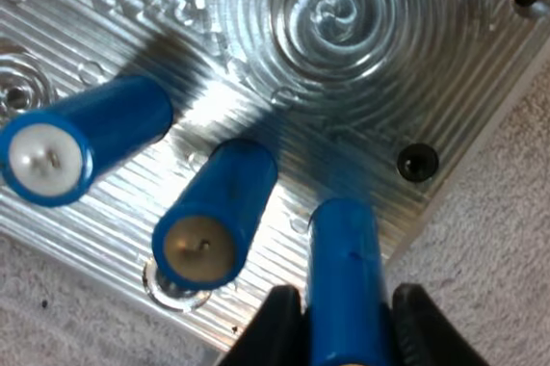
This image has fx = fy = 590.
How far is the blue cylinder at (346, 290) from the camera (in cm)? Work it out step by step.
Actual span ≈ 1.4 cm
Edge pixels: (308, 290), (381, 290)
Apparent span = 381 - 308 = 73 px
Depth = focal length * actual span / apparent span = 590 * 1.4 / 73 = 11.3 cm
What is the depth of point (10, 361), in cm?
24.4
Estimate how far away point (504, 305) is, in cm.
22.4
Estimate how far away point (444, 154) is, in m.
0.15
